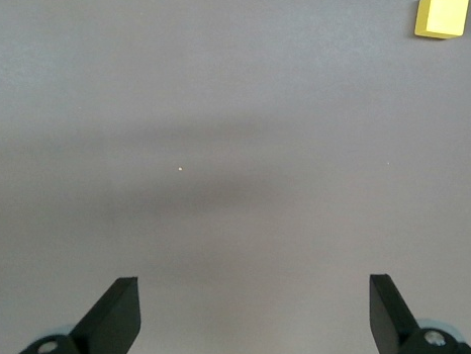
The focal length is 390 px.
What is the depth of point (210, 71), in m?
0.569
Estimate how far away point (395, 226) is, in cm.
60.7
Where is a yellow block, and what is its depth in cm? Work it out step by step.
Location: (443, 11)
Edge pixels: (418, 12), (465, 19)
Size in pixels = √((465 - 418)² + (19 - 12)²) = 48 px
Actual size ≈ 6.0 cm
Distance = focal length · actual size / size in pixels = 390 · 6.0 / 48 = 48.8 cm
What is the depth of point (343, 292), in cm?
62.7
